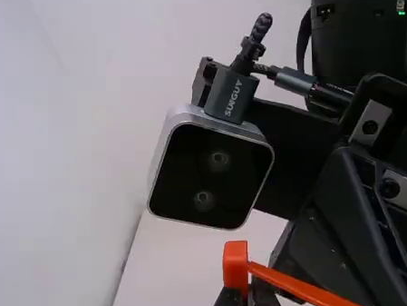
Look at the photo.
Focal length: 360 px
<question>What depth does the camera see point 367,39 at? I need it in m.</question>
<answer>Roughly 0.18 m</answer>
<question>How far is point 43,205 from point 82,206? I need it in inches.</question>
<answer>Roughly 5 in</answer>
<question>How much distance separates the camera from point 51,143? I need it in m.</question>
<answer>Roughly 0.76 m</answer>
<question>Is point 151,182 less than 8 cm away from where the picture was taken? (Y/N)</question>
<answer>N</answer>
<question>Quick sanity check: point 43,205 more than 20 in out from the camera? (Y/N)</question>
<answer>Y</answer>
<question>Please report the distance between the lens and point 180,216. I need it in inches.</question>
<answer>Roughly 6 in</answer>
